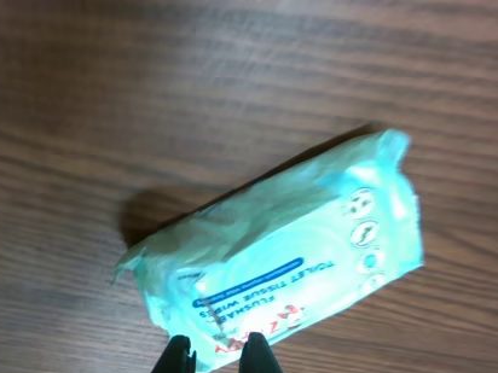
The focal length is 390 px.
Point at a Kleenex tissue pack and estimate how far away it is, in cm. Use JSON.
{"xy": [272, 258], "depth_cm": 15.6}
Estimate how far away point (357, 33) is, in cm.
14.8
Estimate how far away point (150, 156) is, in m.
0.16
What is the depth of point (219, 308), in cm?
16.0
